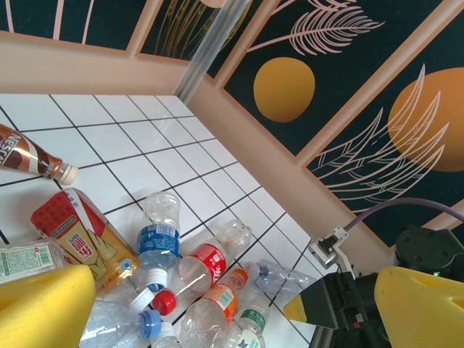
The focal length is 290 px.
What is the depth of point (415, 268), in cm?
32.1
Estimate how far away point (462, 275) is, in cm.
33.0
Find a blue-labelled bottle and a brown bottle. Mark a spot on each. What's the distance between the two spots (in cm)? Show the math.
Blue-labelled bottle: at (158, 238), depth ≈ 41.4 cm
Brown bottle: at (19, 154), depth ≈ 39.6 cm
Gap across the image ≈ 22.5 cm
Depth gap = 41.4 - 39.6 = 1.8 cm
Distance = √(gap across the image² + depth gap²) = √(22.5² + 1.8²) = 22.6 cm
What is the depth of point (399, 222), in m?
0.73
